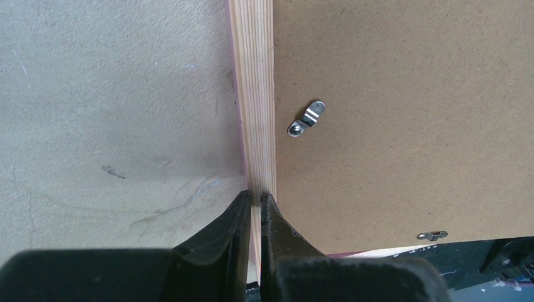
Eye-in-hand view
Q1. How far away is the small metal clip at [314, 111] from the hand's fingertips?
A1. 5.6 cm

Q2. Estimate the left/right move needed to align the gripper with the plain brown backing board at [410, 163].
A2. right by 9.3 cm

Q3. How far forward along the tool axis does the plain brown backing board at [410, 163] sit relative to the gripper's fingertips?
A3. 2.3 cm

